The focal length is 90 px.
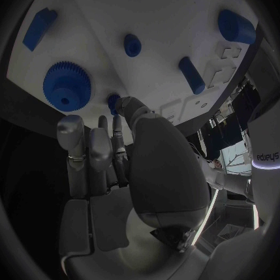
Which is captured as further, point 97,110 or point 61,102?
point 97,110

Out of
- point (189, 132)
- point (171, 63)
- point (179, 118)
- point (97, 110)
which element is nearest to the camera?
point (171, 63)

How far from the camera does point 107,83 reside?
10.1 cm

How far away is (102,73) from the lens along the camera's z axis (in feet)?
0.28

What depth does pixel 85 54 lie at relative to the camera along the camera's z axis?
5.9cm

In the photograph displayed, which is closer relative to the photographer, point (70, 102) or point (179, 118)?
point (70, 102)

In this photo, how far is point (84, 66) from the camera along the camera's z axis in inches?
2.69

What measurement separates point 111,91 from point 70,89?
5.9 cm

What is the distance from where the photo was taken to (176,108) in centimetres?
20.1

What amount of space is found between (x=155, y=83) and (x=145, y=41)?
0.177 feet

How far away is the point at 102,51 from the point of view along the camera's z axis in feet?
0.21

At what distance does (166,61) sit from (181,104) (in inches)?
5.57

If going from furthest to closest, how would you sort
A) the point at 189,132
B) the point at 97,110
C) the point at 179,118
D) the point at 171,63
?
the point at 189,132 > the point at 179,118 > the point at 97,110 > the point at 171,63

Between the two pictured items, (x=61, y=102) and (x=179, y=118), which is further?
(x=179, y=118)

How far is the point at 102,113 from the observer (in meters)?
0.15

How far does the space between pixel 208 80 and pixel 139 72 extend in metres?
0.13

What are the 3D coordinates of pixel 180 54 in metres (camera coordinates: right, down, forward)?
(0.047, -0.076, 0.074)

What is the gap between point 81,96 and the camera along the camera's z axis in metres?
0.09

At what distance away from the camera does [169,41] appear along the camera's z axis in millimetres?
60

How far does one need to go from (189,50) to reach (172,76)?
36 millimetres

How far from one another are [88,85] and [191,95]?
0.687ft

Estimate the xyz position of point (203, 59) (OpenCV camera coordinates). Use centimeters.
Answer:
(10.2, -10.0, 9.3)

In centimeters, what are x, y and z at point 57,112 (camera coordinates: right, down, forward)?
(-13.7, -3.6, 10.2)
